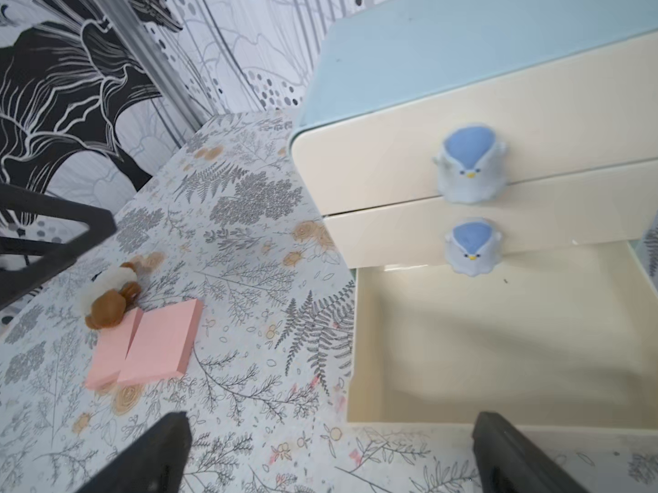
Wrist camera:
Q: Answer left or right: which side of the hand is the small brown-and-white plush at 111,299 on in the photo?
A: Left
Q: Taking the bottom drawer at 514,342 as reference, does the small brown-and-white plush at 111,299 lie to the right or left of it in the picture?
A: Left
